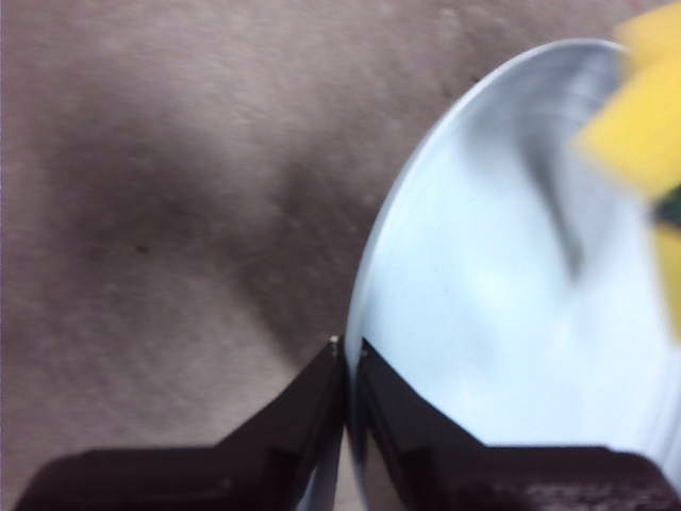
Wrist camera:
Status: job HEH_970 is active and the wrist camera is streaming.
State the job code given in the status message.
The job code is HEH_970.
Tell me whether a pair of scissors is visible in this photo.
No, there are no scissors in view.
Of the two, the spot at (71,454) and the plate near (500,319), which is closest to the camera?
The plate near (500,319)
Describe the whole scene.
A pale, rounded, plate-like object fills the right side of the view, with its rim between two dark gripper fingers at the bottom. Blurry yellow shapes with a bit of dark green show at the right edge. The surface behind is brownish and mottled, with soft shadows across it.
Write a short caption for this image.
Dark gripper fingers meet at the rim of a pale plate above a brown surface.
